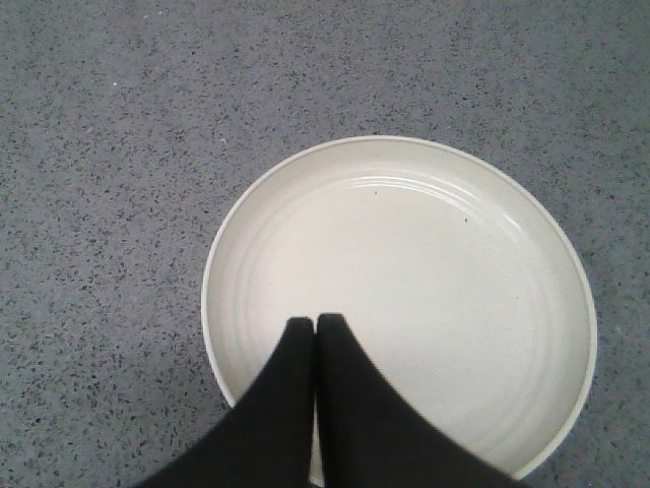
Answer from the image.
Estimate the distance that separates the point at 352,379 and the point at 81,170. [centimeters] Estimated: 29.7 cm.
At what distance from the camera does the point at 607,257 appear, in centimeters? Maybe 29.8 cm.
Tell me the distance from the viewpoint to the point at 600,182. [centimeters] 32.6 cm, roughly.
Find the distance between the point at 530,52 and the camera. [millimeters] It's about 391 mm away.
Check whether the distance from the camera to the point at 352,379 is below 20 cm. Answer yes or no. Yes.
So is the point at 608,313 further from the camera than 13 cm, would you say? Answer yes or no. Yes.
